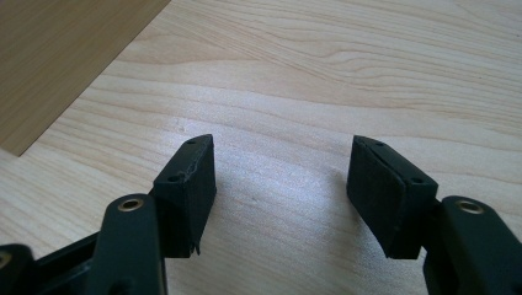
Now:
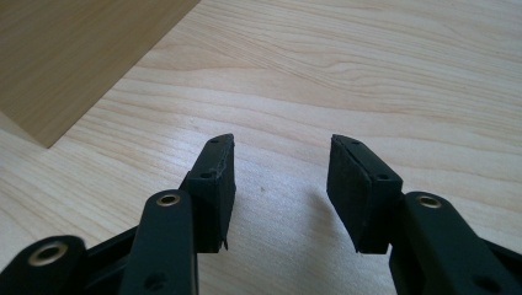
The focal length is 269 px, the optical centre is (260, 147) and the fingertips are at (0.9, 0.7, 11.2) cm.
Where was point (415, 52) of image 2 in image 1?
[425, 37]
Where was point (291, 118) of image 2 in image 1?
[286, 117]
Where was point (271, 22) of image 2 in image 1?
[264, 7]
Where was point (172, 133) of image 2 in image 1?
[155, 136]
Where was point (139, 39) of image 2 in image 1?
[118, 30]
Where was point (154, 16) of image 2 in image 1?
[134, 3]
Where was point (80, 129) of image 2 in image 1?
[54, 134]
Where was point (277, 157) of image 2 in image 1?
[271, 161]
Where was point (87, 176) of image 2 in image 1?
[61, 187]
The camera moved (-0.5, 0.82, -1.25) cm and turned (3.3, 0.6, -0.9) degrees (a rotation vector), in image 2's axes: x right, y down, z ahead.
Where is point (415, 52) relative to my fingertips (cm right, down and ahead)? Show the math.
Same point in image 1: (425, 37)
Lens distortion: small
With the camera's turn undone = (425, 37) rotated by (-3.3, -0.6, 0.9) degrees = (419, 58)
Parallax in y = 58 - 52 = 6 px, too small to triangulate
Depth by eye ~ 17.0 cm
Right of the camera = (x - centre x) * depth / focal length = (415 - 260) * 17.0 / 269 = 9.8 cm
Down from the camera = (y - centre y) * depth / focal length = (52 - 147) * 17.0 / 269 = -6.0 cm
Offset = (right, down, depth) - fingertips = (9.8, -6.0, 17.0) - (0.9, 0.7, 11.2) = (8.9, -6.7, 5.8) cm
Between the fingers? no
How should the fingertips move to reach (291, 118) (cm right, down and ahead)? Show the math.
Same point in image 1: (286, 117)
Lens distortion: small
With the camera's turn undone = (286, 117) rotated by (-3.3, -0.6, 0.9) degrees = (283, 133)
Parallax in y = 133 - 118 = 15 px
Pixels from centre = 133 - 147 = -14 px
Depth = (focal length * move down - pixels from centre * move ahead) / parallax = (269 * 0.82 - (-14) * (-1.25)) / 15 = (220.58 - 17.5) / 15 = 203.08 / 15 = 13.5 cm
Right of the camera = (x - centre x) * depth / focal length = (291 - 260) * 13.5 / 269 = 1.6 cm
Down from the camera = (y - centre y) * depth / focal length = (118 - 147) * 13.5 / 269 = -1.5 cm
Offset = (right, down, depth) - fingertips = (1.6, -1.5, 13.5) - (0.9, 0.7, 11.2) = (0.7, -2.2, 2.3) cm
Between the fingers? no
